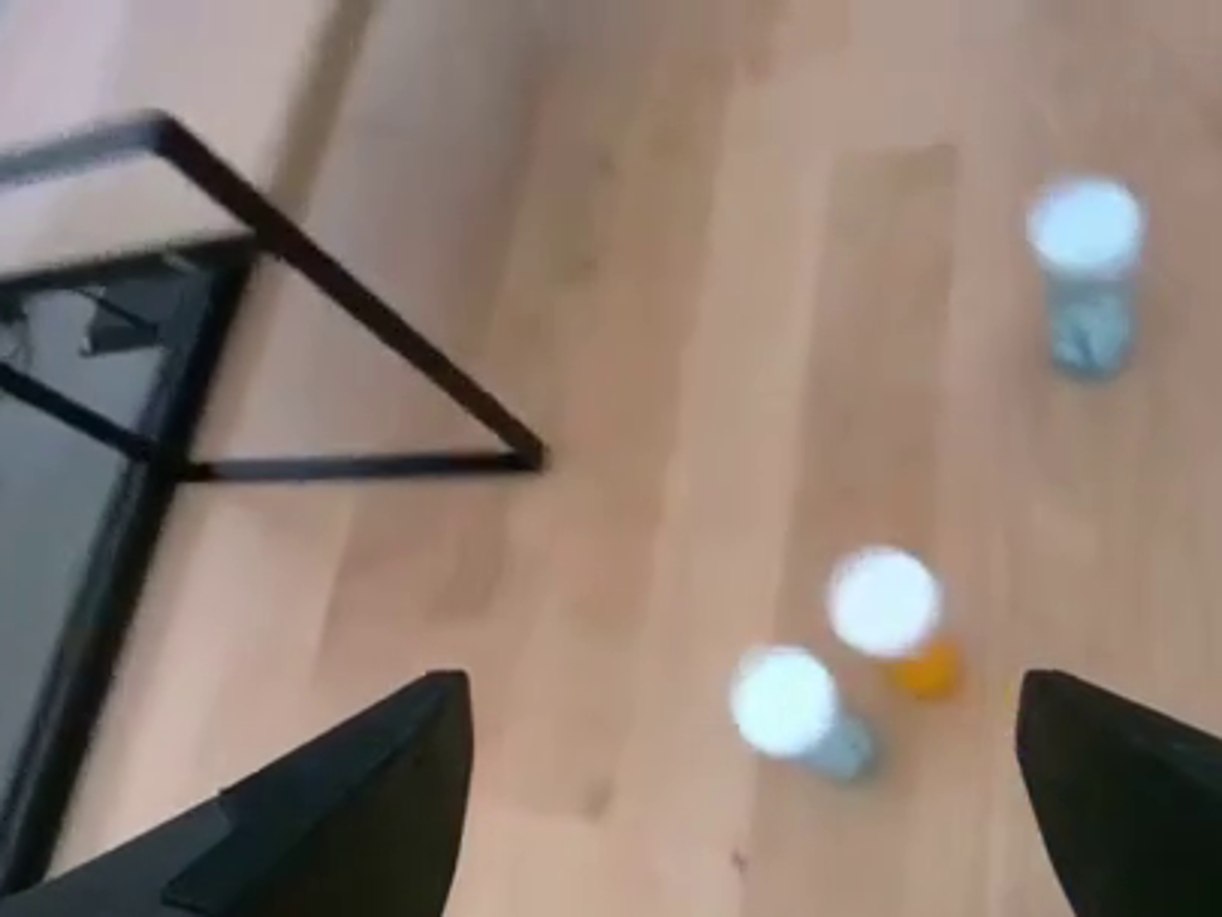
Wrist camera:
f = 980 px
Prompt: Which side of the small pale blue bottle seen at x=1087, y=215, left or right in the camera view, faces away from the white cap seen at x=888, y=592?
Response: Right

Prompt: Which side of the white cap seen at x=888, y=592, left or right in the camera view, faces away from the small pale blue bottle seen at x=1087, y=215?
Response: Left

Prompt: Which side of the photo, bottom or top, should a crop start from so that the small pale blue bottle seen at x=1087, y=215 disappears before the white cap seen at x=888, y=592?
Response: Top

